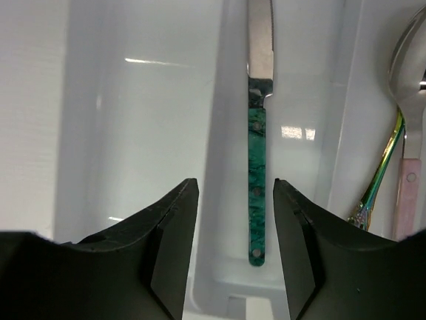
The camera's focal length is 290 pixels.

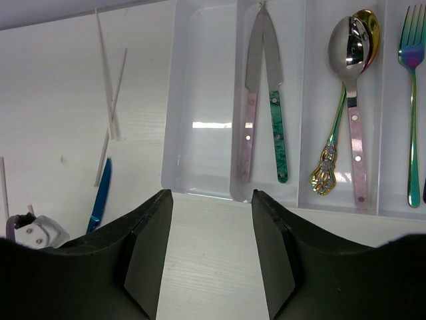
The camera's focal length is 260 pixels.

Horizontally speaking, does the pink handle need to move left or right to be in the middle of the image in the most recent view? left
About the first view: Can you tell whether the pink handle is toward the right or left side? right
